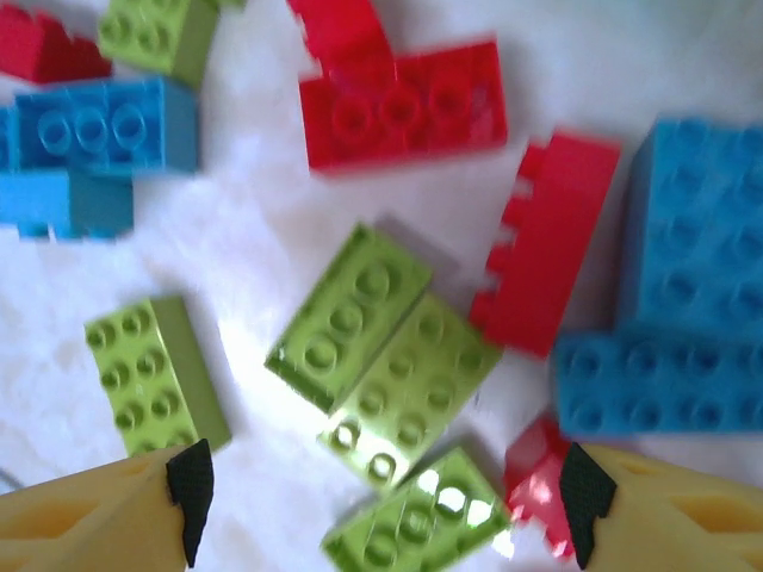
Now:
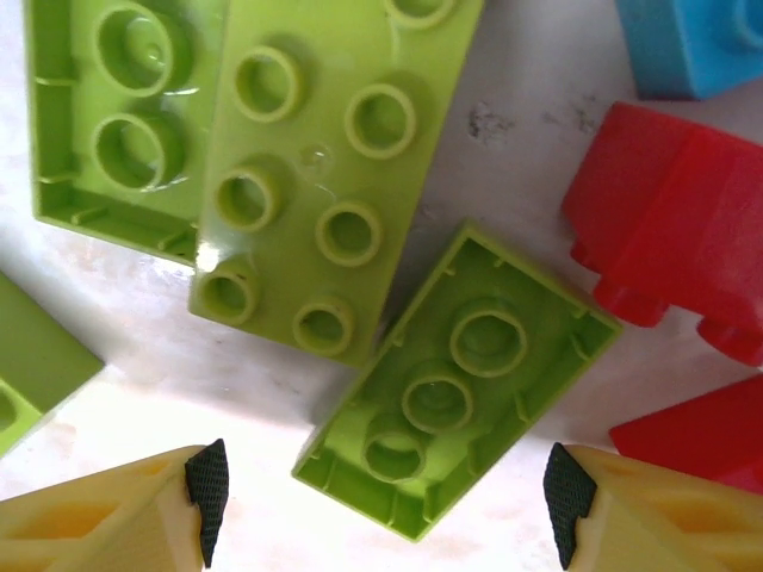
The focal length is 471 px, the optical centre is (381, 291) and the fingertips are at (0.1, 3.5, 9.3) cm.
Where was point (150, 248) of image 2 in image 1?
[309, 397]
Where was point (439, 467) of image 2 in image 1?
[402, 569]
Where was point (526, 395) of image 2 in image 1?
[461, 540]
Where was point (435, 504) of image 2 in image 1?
out of view
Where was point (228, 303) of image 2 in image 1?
[337, 444]
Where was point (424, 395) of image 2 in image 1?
[408, 524]
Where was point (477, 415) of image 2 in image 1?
[431, 544]
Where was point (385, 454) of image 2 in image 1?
[375, 552]
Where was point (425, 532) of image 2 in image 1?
out of view
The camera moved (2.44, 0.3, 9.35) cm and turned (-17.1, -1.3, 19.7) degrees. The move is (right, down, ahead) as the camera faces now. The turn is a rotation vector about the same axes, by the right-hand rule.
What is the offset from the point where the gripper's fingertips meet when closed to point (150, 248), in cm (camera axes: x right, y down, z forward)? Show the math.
Match in image 1: (309, 397)
Lens distortion: small
Corrected for the turn = (309, 397) rotated by (17.1, 1.3, -19.7) degrees = (337, 273)
Shift in x = 337 - 150 = 187 px
Pixels from centre = 337 - 381 = -44 px
Depth = (focal length * move right - pixels from centre * move ahead) / shift = (471 * 2.44 - (-44) * 9.35) / 187 = (1149.24 - (-411.4)) / 187 = 1560.64 / 187 = 8.3 cm
Right of the camera = (x - centre x) * depth / focal length = (150 - 381) * 8.3 / 471 = -4.1 cm
Down from the camera = (y - centre y) * depth / focal length = (248 - 291) * 8.3 / 471 = -0.8 cm
Offset = (right, down, depth) - fingertips = (-4.1, -0.8, 8.3) - (0.1, 3.5, 9.3) = (-4.2, -4.3, -1.0) cm
Would the fingertips close on that exact spot? no
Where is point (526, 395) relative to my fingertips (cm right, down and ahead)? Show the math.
Match in image 1: (461, 540)
Lens distortion: too large to triangulate
Estimated depth ~ 8.9 cm
Right of the camera = (x - centre x) * depth / focal length = (526 - 381) * 8.9 / 471 = 2.7 cm
Down from the camera = (y - centre y) * depth / focal length = (395 - 291) * 8.9 / 471 = 2.0 cm
Offset = (right, down, depth) - fingertips = (2.7, 2.0, 8.9) - (0.1, 3.5, 9.3) = (2.6, -1.5, -0.4) cm
Would the fingertips close on that exact spot? maybe
